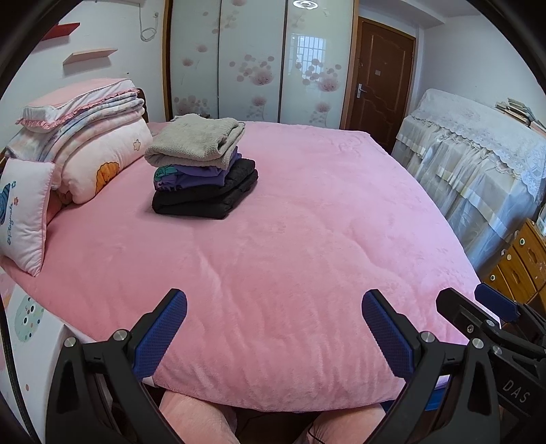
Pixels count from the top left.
Camera-to-spot at <137, 254> range, in cm?

44.7cm

Depth estimate for the spot at <274, 209>, please. Answer in cm.

60.8cm

Looking at this photo, is the spot at <415, 334> or the spot at <306, 275> farther from where the picture was taken?

the spot at <306, 275>

If I'm looking through this camera, how far away is the spot at <437, 300>, in cm?

10.1cm

